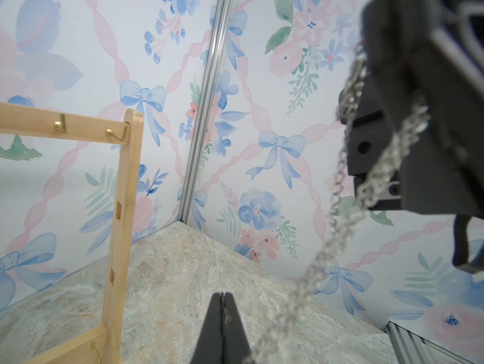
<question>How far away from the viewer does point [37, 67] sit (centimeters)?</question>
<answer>28.6</answer>
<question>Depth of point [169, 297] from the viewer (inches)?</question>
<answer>17.5</answer>
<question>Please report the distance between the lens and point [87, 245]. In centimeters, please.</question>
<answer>45.1</answer>
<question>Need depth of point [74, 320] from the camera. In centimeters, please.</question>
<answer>33.6</answer>
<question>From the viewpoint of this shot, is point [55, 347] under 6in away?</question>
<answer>no</answer>
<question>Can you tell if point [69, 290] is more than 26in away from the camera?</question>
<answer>no</answer>
